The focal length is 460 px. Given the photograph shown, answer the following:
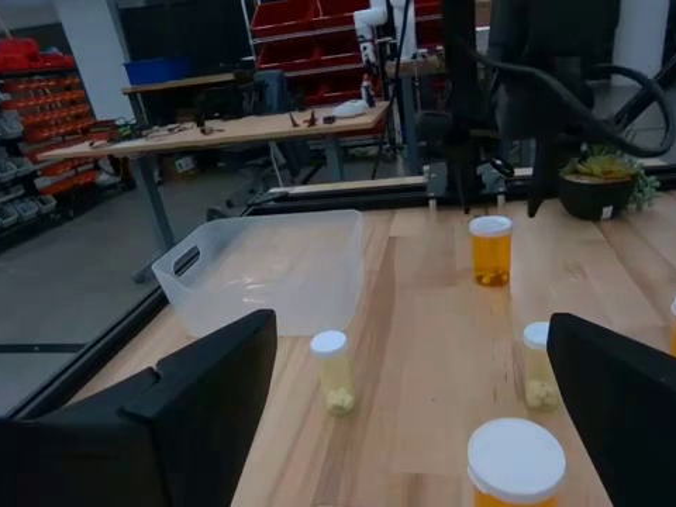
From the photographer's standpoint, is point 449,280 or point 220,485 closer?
point 220,485

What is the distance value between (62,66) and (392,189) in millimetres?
4450

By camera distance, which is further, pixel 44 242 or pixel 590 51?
pixel 44 242

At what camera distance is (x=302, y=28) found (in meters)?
3.53

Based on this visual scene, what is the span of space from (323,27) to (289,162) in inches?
41.39

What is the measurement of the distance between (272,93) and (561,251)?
2.94 m

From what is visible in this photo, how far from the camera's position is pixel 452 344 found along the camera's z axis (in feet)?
1.31

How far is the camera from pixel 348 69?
3.51 metres

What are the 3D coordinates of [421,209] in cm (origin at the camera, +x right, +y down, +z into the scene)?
(13.5, -7.1, 72.2)

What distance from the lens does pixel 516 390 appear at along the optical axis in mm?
335

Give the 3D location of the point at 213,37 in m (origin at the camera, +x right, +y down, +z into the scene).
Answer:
(-1.030, -1.807, 3.920)

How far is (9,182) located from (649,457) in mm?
4867

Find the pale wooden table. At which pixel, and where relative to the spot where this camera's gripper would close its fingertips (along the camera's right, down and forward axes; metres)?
(418, 324), offset (0.059, 0.049, 0.328)

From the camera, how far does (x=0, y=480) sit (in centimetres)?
3.9

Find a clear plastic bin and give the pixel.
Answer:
(265, 268)

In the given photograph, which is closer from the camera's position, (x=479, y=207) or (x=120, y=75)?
(x=479, y=207)

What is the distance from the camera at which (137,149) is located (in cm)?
244.5

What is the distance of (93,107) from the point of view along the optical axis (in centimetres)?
440.8

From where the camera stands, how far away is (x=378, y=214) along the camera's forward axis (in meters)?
0.73
